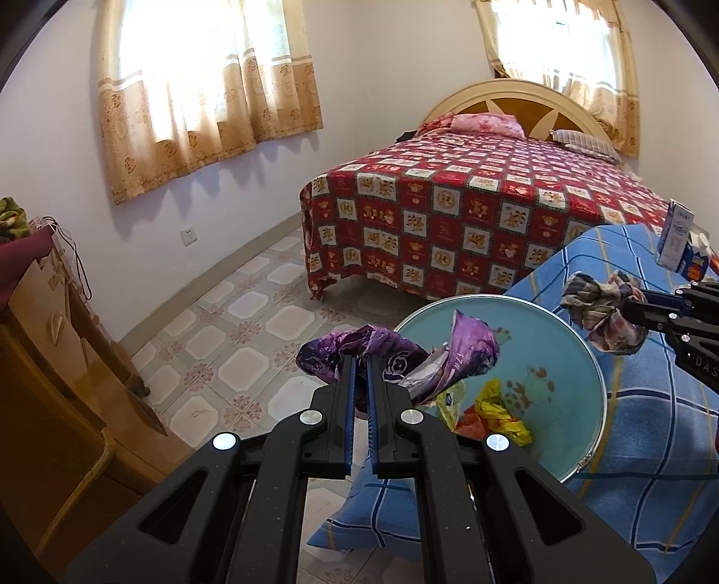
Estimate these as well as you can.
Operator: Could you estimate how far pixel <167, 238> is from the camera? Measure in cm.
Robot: 118.3 centimetres.
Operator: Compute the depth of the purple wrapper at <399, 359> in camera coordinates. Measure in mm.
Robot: 142 millimetres.
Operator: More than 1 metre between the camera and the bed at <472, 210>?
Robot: Nope.
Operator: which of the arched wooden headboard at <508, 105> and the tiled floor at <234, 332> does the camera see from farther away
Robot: The arched wooden headboard.
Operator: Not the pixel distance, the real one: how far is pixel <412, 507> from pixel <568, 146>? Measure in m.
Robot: 2.385 metres.
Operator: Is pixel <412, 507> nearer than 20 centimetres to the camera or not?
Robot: Nope.
